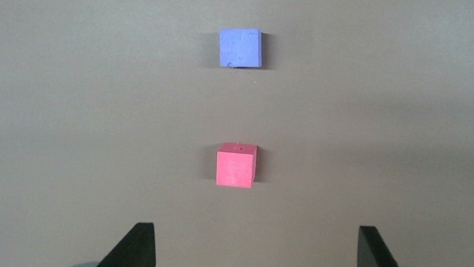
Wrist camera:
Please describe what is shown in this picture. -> The picture shows a blue cube and a pink cube on a plain greyish surface, with two dark gripper fingers visible at the bottom edge.
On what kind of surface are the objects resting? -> The objects are resting on a plain, flat, greyish surface.
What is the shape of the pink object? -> The pink object is shaped like a cube.
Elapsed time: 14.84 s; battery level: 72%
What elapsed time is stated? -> 14.84 s
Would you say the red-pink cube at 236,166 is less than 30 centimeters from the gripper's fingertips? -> No
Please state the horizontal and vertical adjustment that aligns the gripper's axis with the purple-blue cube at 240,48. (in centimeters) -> 5.0 centimeters to the left / 13.3 centimeters up
